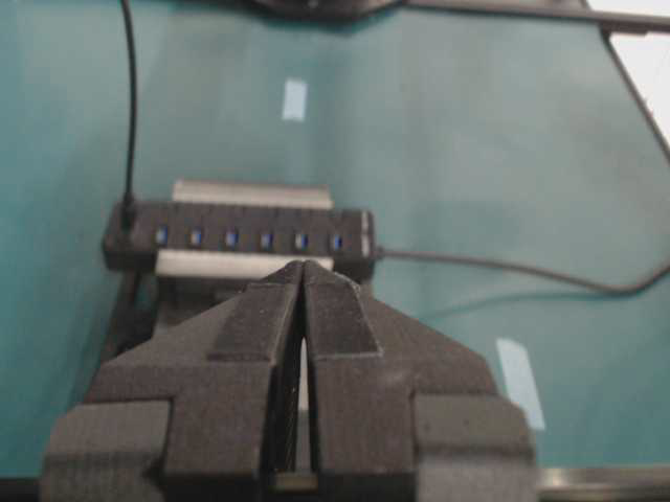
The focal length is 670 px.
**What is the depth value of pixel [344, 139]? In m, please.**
0.554 meters

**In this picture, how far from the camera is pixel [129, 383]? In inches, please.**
3.3 inches

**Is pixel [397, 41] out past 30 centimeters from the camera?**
yes

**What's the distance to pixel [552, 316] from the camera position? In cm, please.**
43.6 centimeters

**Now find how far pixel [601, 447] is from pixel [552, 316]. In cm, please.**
9.3 centimeters

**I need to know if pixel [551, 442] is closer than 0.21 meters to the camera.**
no

